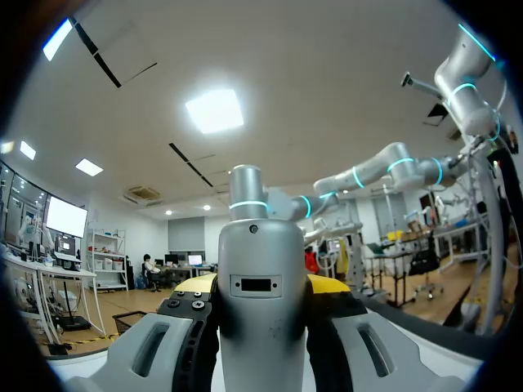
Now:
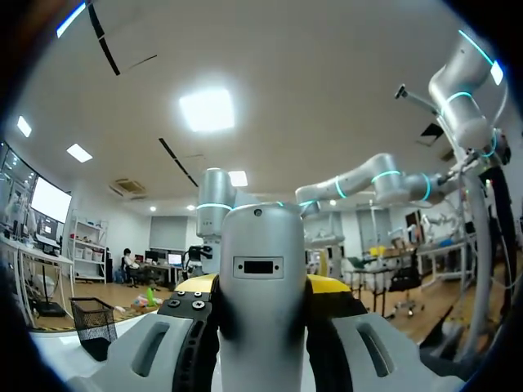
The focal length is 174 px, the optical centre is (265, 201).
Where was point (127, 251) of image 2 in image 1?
[147, 256]
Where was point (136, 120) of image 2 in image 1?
[144, 128]
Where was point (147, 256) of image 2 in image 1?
[167, 260]
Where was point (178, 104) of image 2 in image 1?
[184, 109]
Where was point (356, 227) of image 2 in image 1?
[372, 213]
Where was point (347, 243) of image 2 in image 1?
[365, 230]
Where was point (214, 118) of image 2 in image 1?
[223, 118]
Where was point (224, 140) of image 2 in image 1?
[235, 138]
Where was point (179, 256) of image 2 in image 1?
[199, 256]
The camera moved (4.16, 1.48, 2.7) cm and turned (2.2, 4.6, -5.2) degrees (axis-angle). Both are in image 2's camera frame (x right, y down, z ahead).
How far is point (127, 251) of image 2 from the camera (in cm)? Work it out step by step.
In image 1: (147, 256)
Lens distortion: too large to triangulate
Estimated depth ≈ 389.3 cm
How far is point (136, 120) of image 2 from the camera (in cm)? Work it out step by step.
In image 1: (144, 128)
Lens distortion: too large to triangulate
Estimated depth ≈ 167.2 cm
